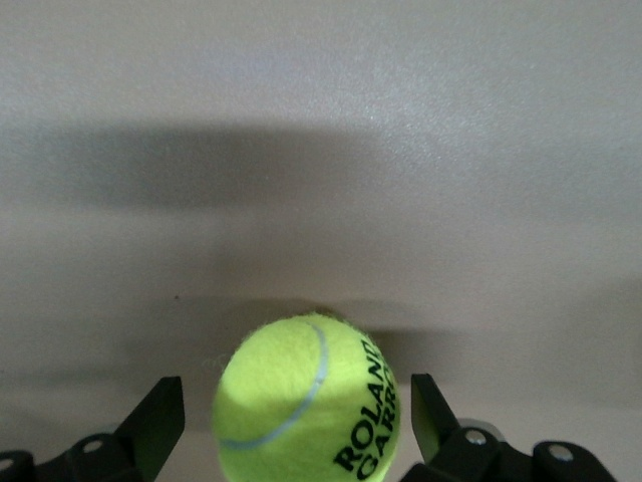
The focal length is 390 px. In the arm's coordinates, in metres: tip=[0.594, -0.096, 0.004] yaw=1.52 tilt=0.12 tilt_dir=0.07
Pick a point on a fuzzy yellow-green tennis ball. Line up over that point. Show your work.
Fuzzy yellow-green tennis ball: at (306, 401)
Spot straight below the gripper: (298, 374)
Error right in the image ≈ 0.006 m
Error up in the image ≈ 0.026 m, ignoring height (the point only appears below the landing spot because of the viewpoint)
Image right, in the arm's axes = (cos(yaw), sin(yaw)) = (cos(1.52), sin(1.52)) = (0.051, 0.999)
Image up, in the arm's axes = (-sin(yaw), cos(yaw)) = (-0.999, 0.051)
Move = error right * image right + error up * image up = 0.006 * (0.051, 0.999) + 0.026 * (-0.999, 0.051) = (-0.026, 0.007) m
Goal = tip + move = (0.594, -0.096) + (-0.026, 0.007) = (0.568, -0.089) m
Length of the move = sqrt((-0.026)^2 + 0.007^2) = 0.027 m
Already lined up (within 0.02 m)? 0.027 >= 0.02, so no
